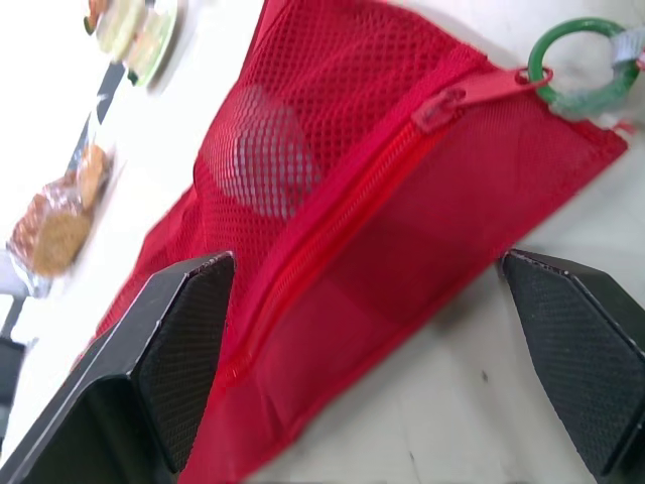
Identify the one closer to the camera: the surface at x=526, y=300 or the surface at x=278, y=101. The surface at x=526, y=300
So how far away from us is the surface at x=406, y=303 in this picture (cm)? Approx. 10.2 centimeters
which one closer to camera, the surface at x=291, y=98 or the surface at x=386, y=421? The surface at x=386, y=421
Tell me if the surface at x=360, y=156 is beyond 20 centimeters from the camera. No
